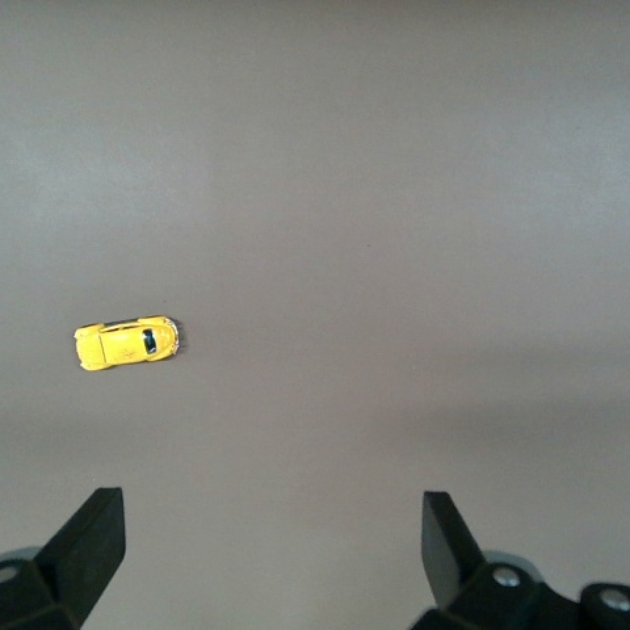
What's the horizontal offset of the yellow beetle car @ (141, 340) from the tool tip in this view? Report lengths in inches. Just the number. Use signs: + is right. -6.4
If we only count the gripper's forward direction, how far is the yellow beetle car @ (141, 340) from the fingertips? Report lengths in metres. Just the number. 0.363
